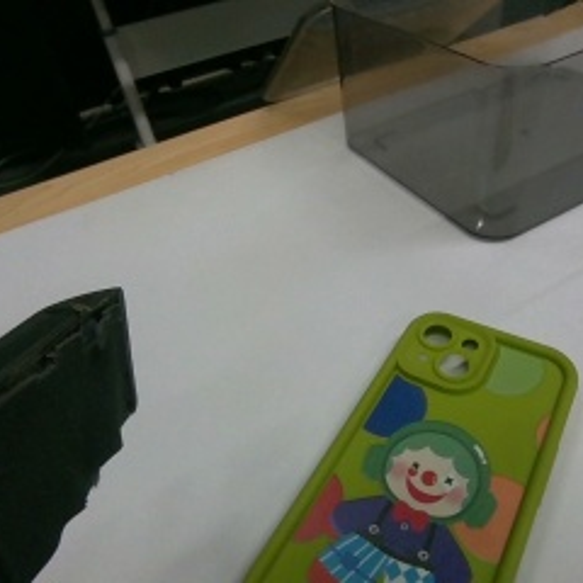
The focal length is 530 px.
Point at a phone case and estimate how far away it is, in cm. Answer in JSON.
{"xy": [416, 504], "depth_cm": 18.3}
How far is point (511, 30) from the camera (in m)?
0.459
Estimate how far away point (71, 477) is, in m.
0.071
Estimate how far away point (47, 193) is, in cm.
42.0
